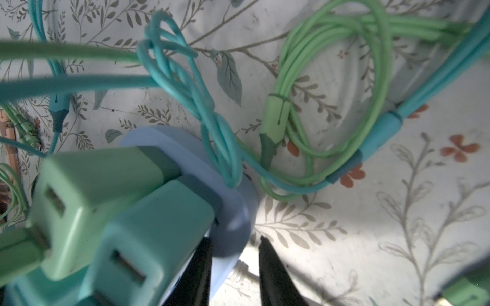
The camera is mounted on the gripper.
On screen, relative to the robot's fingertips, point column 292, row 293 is lower.
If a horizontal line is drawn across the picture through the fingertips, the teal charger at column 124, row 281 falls below it.
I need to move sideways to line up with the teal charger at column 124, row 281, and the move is 0.033 m left.
